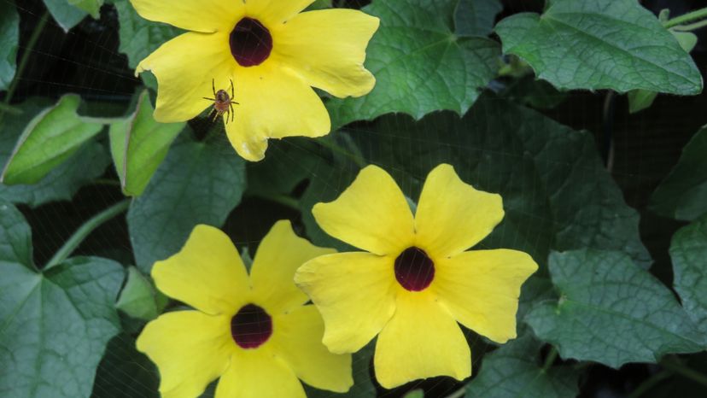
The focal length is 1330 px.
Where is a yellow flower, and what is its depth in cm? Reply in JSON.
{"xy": [414, 275], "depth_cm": 24.3}
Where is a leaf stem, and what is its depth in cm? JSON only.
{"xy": [86, 231], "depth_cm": 27.5}
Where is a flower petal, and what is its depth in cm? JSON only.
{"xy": [484, 289], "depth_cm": 23.6}
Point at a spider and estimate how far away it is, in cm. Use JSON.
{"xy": [222, 102], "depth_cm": 23.4}
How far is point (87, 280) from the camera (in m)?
0.264
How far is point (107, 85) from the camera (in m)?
0.284
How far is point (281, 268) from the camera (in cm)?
24.8
